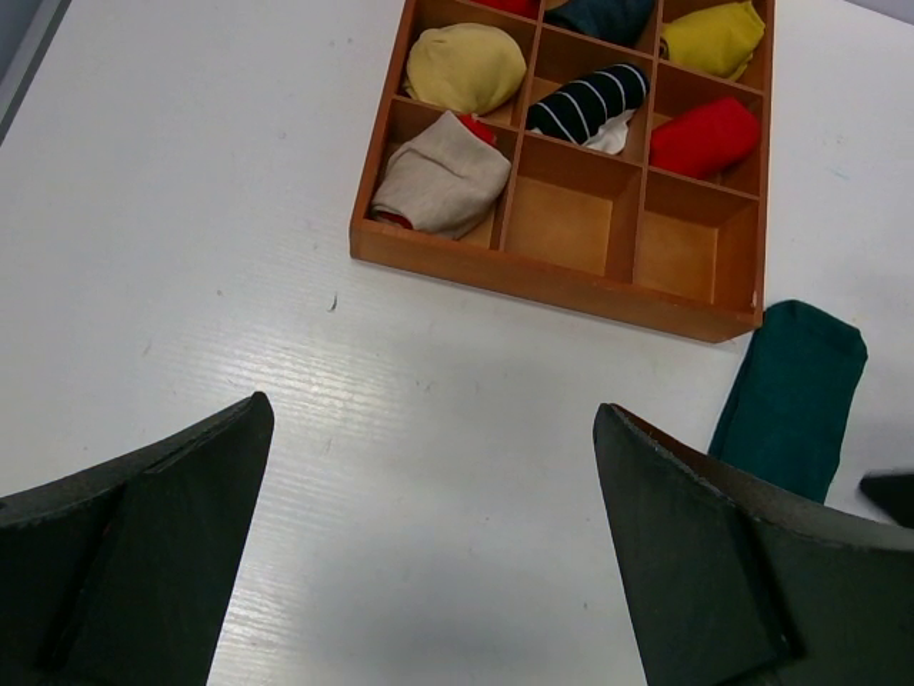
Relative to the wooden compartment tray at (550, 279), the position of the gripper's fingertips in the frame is lower.
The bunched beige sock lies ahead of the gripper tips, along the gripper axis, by 207 millimeters.
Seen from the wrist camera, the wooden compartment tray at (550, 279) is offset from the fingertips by 62 millimeters to the right.
